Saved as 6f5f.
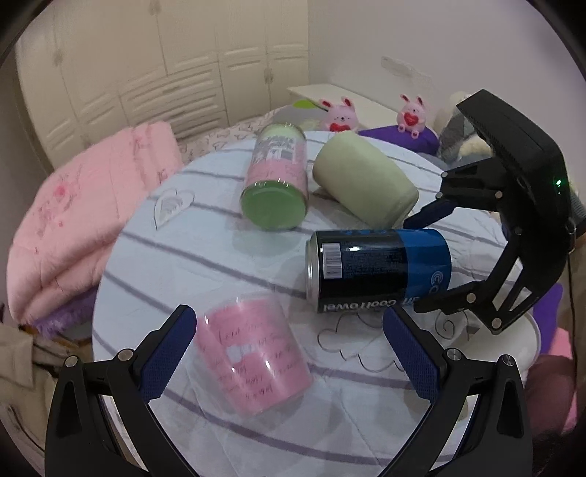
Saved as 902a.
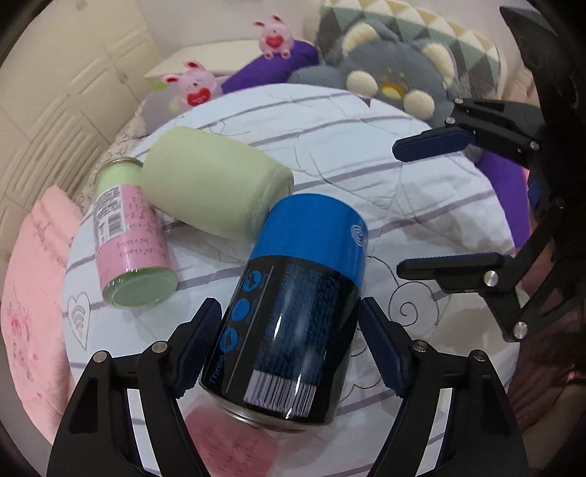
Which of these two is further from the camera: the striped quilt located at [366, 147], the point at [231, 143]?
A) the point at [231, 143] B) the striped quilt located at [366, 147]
B

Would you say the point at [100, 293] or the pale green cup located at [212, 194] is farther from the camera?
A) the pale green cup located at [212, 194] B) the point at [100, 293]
B

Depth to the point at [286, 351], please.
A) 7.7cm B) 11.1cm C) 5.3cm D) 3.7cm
A

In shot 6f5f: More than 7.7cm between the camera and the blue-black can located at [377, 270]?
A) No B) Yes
B

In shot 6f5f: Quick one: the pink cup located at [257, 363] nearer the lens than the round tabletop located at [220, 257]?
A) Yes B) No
A

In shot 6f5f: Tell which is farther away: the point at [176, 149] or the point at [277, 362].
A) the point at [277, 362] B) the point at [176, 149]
B

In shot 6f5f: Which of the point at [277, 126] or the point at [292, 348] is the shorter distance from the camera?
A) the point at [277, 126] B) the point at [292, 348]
B

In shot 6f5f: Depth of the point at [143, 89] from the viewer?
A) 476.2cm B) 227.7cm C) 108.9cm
C

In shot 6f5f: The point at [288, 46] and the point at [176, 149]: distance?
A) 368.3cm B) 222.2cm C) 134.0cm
C

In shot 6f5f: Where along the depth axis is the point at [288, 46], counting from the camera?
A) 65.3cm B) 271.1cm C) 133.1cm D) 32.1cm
C

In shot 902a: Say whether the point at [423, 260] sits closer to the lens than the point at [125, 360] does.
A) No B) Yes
A

